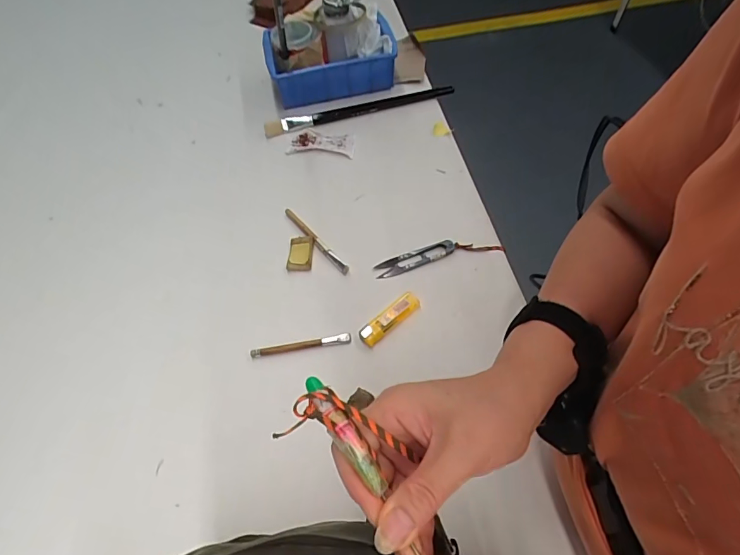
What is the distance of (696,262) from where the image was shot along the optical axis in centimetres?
19.9

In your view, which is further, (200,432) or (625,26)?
(625,26)

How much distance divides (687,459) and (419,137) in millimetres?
543

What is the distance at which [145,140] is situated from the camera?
0.697 meters

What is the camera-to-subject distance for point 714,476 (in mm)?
204

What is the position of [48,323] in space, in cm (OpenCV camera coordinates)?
(-38.9, 5.6, 53.9)

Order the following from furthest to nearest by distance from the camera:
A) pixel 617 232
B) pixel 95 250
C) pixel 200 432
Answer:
pixel 95 250, pixel 200 432, pixel 617 232

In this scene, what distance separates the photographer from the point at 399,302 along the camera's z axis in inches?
19.88

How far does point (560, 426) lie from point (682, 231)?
159 mm

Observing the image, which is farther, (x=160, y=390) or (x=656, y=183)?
(x=160, y=390)

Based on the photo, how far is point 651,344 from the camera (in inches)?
8.76

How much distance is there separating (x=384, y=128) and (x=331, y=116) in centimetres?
8.5

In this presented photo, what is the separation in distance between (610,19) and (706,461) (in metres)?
2.479

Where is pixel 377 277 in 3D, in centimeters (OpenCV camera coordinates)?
(0.9, 0.0, 54.1)

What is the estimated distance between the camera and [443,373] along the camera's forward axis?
0.494m

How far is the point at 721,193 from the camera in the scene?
19.7 centimetres

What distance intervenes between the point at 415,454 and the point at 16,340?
0.528 m

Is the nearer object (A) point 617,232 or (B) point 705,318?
(B) point 705,318

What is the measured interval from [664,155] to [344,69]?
0.506 metres

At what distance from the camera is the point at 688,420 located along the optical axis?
0.212 m

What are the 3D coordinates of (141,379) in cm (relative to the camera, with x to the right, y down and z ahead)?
(-25.7, 11.5, 50.1)

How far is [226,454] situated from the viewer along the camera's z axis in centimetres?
44.3

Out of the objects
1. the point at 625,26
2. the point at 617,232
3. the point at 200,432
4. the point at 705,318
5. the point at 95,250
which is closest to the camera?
the point at 705,318
